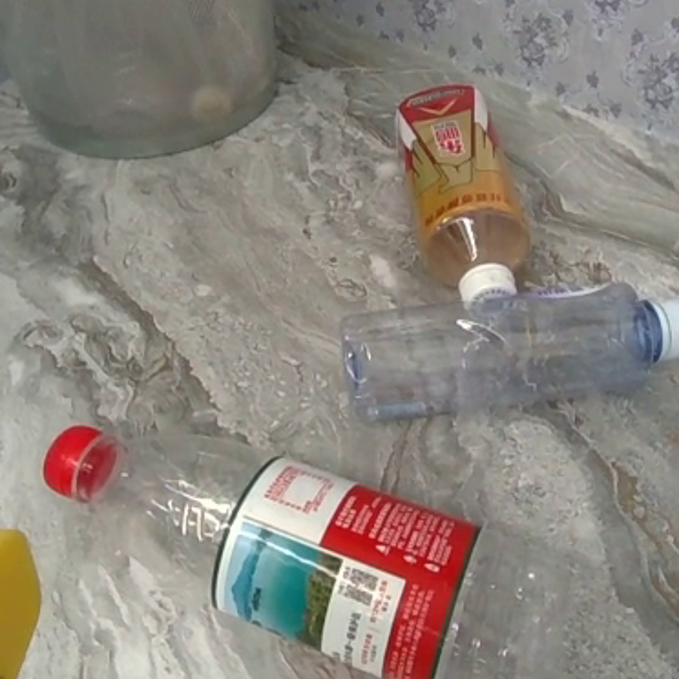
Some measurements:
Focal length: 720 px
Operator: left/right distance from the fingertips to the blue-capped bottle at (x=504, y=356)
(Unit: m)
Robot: The horizontal offset in the image from the tool tip to the blue-capped bottle at (x=504, y=356) is 0.063 m right.
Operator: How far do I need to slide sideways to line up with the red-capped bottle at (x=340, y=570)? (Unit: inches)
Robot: The side offset from the fingertips to the red-capped bottle at (x=340, y=570) works out to 0.6 in left.
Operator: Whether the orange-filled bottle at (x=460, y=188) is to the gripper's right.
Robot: yes
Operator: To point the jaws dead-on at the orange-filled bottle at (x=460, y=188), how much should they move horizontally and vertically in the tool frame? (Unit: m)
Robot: The in-plane displacement from the gripper axis to the orange-filled bottle at (x=460, y=188) amounts to 0.048 m right and 0.053 m down.
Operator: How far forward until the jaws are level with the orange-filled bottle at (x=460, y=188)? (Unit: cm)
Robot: Depth-wise, along the approach, the orange-filled bottle at (x=460, y=188) lies in front of the fingers by 32.9 cm.
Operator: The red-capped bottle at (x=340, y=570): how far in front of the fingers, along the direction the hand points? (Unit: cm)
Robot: The axial distance from the jaws to the red-capped bottle at (x=340, y=570) is 12.2 cm.
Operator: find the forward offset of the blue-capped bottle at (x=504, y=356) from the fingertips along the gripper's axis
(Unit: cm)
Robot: Looking down the gripper's axis, the fingertips are behind the blue-capped bottle at (x=504, y=356) by 23.7 cm.
